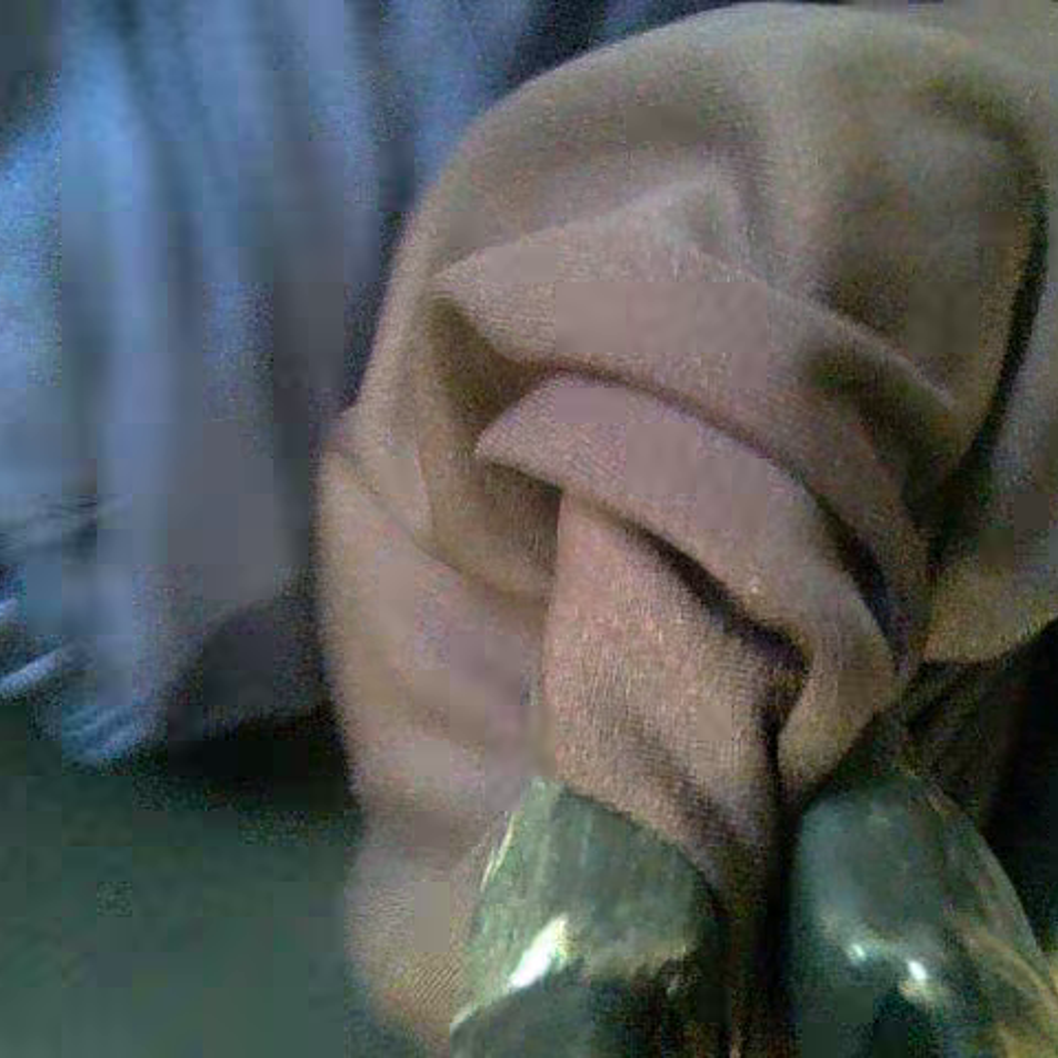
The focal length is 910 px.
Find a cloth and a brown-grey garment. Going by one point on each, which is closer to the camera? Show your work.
Cloth: at (153, 265), depth ≈ 11.5 cm
Brown-grey garment: at (706, 450), depth ≈ 6.7 cm
Depths: 6.7 < 11.5
Closer to the camera: brown-grey garment
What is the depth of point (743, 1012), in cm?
6.1
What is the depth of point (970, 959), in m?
0.055
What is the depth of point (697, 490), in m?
0.065
